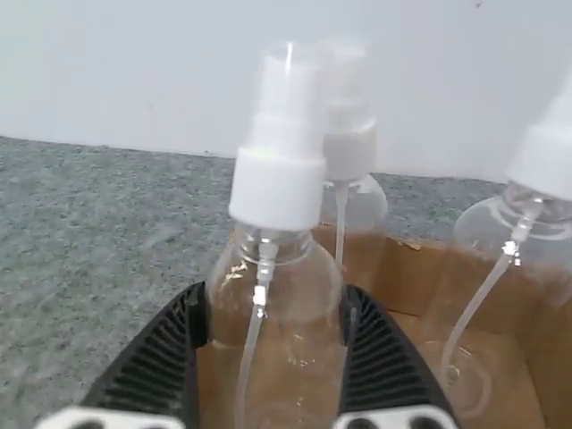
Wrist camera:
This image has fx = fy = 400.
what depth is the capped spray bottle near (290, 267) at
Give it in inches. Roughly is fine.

It's about 5 inches away.

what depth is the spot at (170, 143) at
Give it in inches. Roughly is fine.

It's about 14 inches away.

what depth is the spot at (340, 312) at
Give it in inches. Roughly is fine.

It's about 5 inches away.

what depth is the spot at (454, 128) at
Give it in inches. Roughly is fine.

It's about 14 inches away.

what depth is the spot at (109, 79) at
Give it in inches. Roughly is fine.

It's about 13 inches away.

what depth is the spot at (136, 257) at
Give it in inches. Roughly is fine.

It's about 10 inches away.

